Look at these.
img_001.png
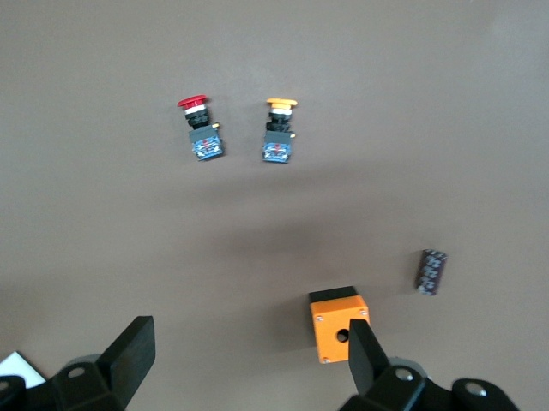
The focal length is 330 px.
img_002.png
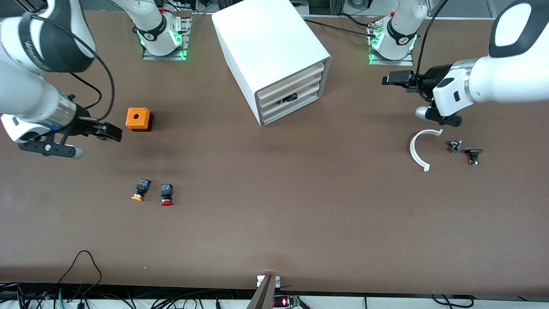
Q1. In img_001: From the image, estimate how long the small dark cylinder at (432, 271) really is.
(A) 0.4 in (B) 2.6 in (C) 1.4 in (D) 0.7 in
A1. B

